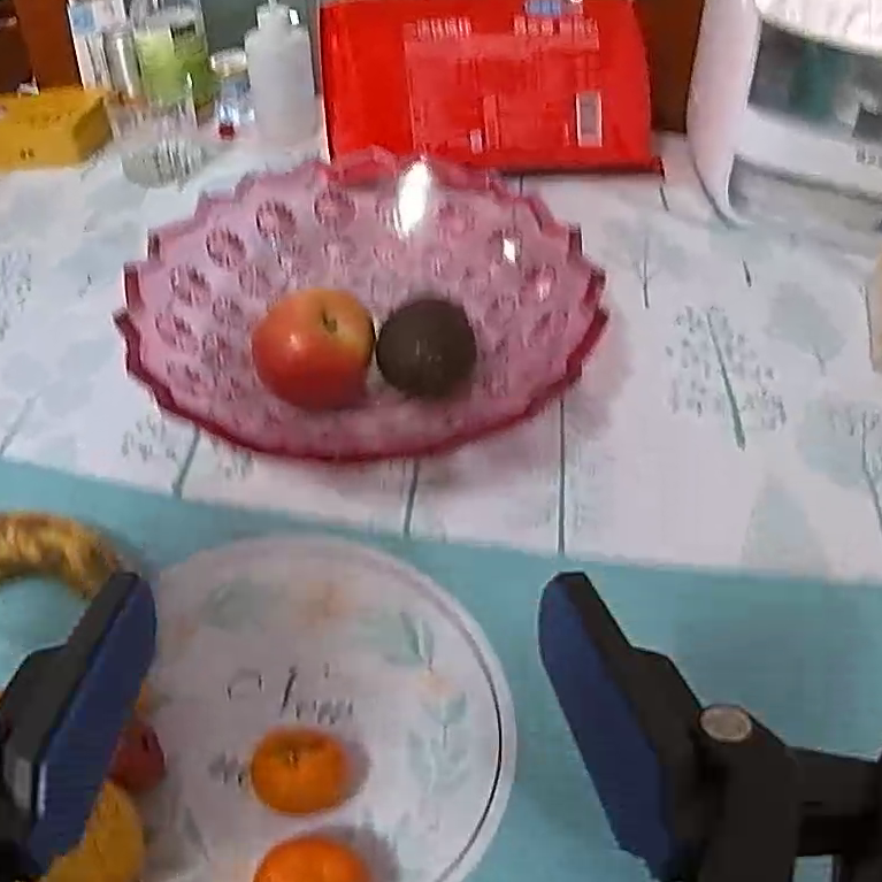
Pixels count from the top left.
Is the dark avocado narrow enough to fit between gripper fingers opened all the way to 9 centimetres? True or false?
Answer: true
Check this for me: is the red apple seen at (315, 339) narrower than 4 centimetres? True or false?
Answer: false
